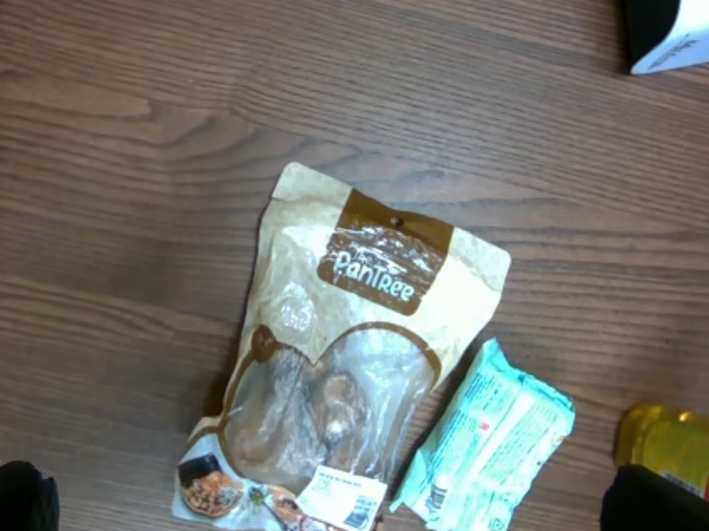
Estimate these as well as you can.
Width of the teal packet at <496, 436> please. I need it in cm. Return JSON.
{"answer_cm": 7.0}
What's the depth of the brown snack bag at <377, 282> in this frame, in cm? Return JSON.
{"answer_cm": 33.7}
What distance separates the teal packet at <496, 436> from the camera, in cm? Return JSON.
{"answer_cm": 33.9}
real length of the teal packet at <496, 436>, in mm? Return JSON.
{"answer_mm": 116}
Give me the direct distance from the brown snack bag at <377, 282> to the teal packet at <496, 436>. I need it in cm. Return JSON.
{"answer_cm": 12.2}
